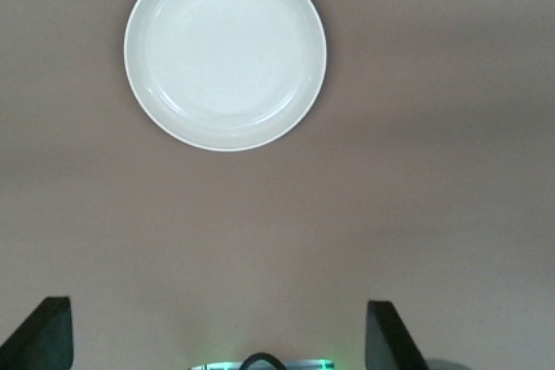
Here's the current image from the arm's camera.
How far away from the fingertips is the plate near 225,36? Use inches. 14.6
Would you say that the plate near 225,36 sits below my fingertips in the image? no
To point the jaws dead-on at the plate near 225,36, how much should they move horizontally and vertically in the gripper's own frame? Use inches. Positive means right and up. (-0.7, 4.4)
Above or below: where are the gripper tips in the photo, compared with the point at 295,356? above
